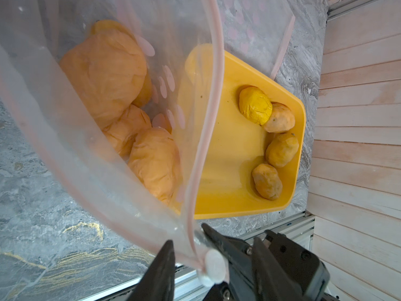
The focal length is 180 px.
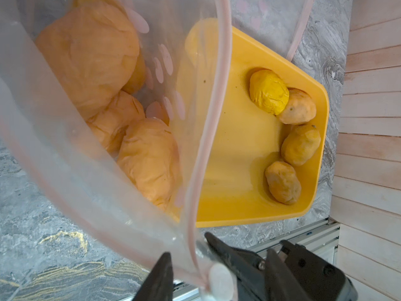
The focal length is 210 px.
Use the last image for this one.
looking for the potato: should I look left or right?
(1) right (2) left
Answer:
1
